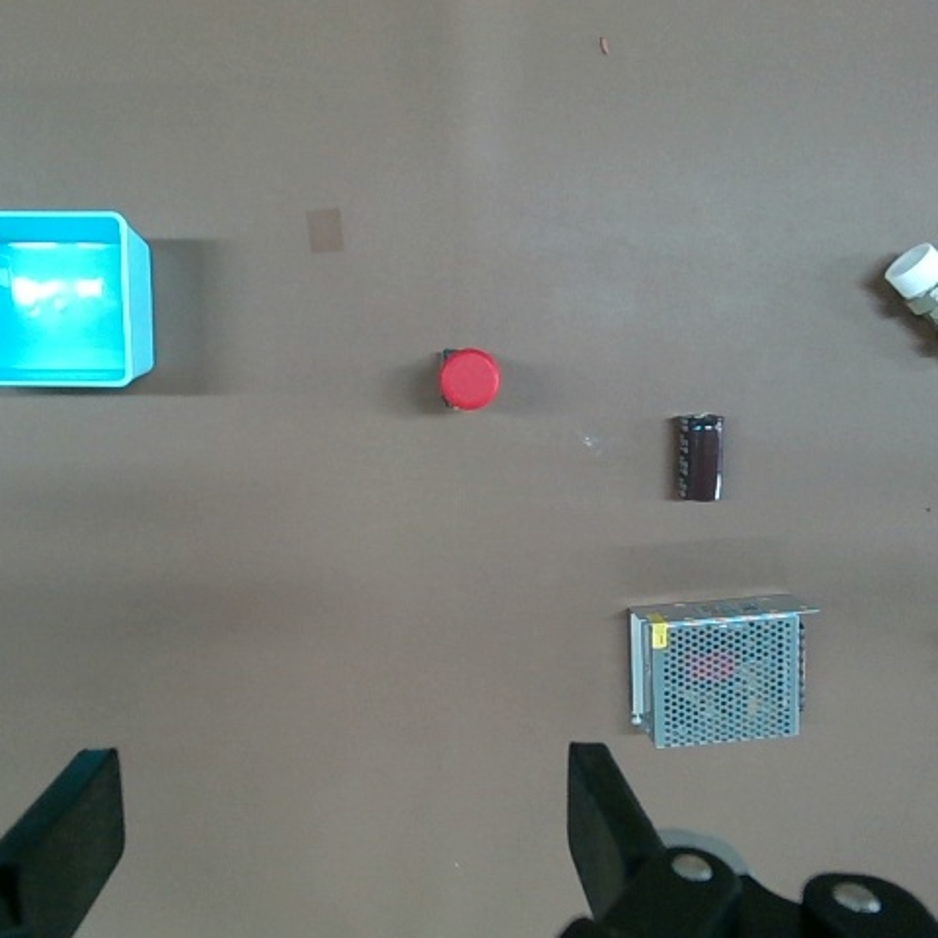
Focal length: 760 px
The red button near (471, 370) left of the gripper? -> No
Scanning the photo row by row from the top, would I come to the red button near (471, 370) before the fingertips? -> Yes
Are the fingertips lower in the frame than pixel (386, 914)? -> No
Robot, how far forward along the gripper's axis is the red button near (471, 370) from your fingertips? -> 12.8 inches
